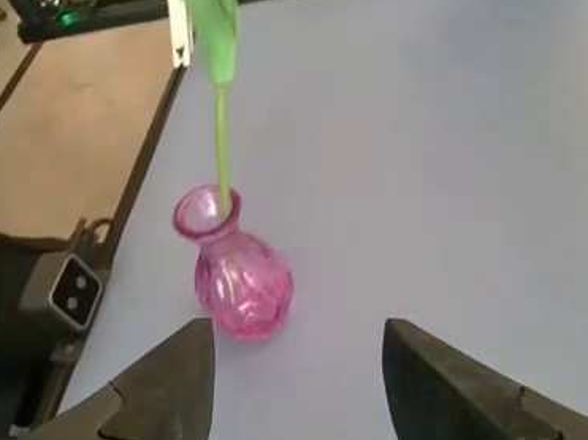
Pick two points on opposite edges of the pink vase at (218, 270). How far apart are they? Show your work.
Physical size ≈ 4.9 cm
Opposite edges: (195, 287), (262, 241)
Size in pixels = √((262 - 195)² + (287 - 241)²) = 81 px
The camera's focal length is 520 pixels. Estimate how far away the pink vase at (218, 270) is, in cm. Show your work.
Distance from the camera = focal length × physical size / size in pixels = 520 × 4.9 / 81 = 31.5 cm
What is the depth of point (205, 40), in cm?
17.3
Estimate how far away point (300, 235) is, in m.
0.390
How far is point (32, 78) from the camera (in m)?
2.519
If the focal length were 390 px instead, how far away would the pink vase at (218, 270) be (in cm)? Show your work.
Distance from the camera = focal length × physical size / size in pixels = 390 × 4.9 / 81 = 23.6 cm
